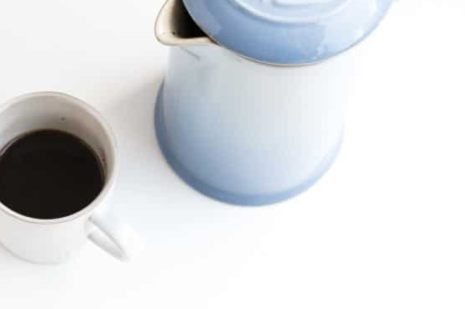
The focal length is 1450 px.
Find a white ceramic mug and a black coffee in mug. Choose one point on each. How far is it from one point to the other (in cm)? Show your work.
White ceramic mug: pixel (62, 228), depth ≈ 81.9 cm
Black coffee in mug: pixel (47, 174), depth ≈ 85.9 cm
Gap in the image plane ≈ 3.3 cm
Depth gap = 85.9 − 81.9 = 4.0 cm
Distance = √(gap in the image plane² + depth gap²) = √(3.3² + 4.0²) = 5.2 cm
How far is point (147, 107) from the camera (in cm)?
91.1
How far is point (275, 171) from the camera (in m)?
0.85
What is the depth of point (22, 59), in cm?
91.8
